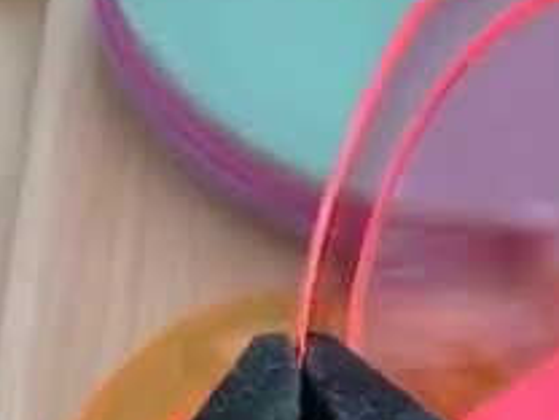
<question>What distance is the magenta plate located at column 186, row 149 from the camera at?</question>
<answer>About 25.6 centimetres</answer>
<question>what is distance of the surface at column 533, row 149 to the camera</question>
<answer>About 14.4 centimetres</answer>
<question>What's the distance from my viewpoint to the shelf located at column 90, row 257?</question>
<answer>About 24.0 centimetres</answer>
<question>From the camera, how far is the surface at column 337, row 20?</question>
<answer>About 30.2 centimetres</answer>
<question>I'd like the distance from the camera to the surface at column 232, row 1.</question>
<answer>About 28.8 centimetres</answer>
